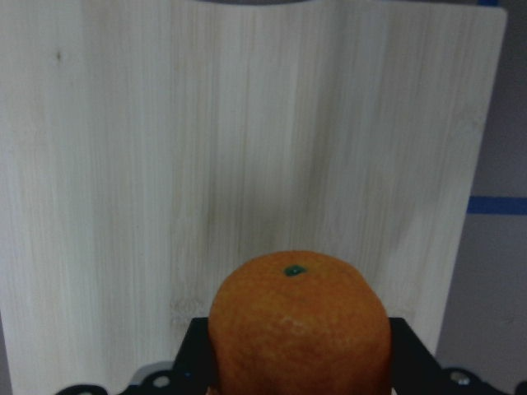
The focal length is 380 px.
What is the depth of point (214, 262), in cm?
20.1
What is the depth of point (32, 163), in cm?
17.9
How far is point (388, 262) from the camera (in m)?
0.206
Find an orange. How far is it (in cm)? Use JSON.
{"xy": [299, 325], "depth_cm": 12.4}
